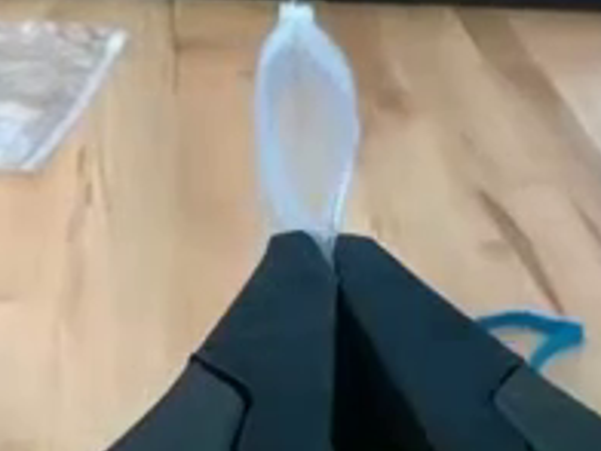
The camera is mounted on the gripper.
Out of the surface at (182, 268) and the surface at (418, 136), which is closer in? The surface at (182, 268).
Does the camera see the surface at (492, 35) from a shorter distance than the surface at (50, 354)? Yes or no? No.
checking depth order, the surface at (111, 96) or the surface at (305, 440) nearer the camera? The surface at (305, 440).
Guess how far the surface at (81, 351) is from the lens. [inches] 14.5 inches.
